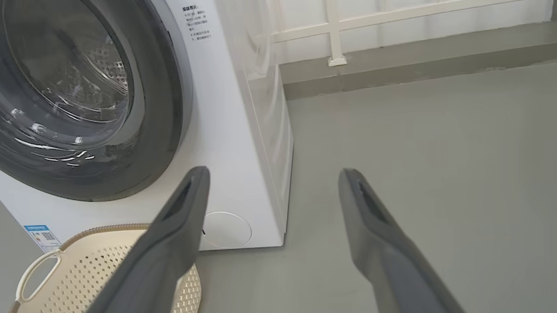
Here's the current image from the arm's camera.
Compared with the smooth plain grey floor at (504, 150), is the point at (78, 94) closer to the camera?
Yes
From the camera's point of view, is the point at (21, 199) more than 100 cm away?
No
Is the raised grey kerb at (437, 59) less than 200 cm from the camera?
Yes
